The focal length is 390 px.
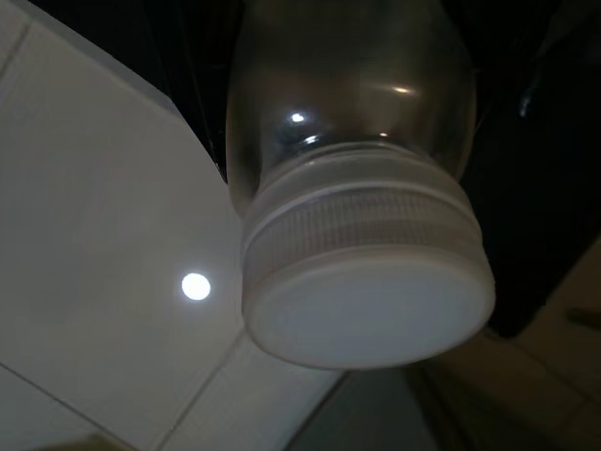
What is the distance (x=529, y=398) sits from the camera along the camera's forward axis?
0.860 metres

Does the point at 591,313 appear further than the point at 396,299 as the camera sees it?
Yes

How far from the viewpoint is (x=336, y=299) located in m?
0.061

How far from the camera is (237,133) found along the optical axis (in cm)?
7.3

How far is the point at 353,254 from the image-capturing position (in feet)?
0.184

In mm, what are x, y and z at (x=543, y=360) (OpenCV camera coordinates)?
(540, 300, 872)

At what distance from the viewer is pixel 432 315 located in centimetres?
6.7

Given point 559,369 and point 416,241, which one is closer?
point 416,241

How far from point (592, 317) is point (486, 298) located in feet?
3.435

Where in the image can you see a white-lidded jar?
(361, 218)

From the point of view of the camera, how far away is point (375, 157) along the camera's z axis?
2.43 inches

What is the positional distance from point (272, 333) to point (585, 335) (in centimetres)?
105.8

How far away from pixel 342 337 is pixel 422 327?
1.4 centimetres

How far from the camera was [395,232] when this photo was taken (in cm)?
5.7

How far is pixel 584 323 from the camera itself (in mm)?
882

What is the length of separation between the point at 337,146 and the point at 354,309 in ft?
0.087

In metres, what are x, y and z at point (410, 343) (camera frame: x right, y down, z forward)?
(0.020, 0.022, 0.073)
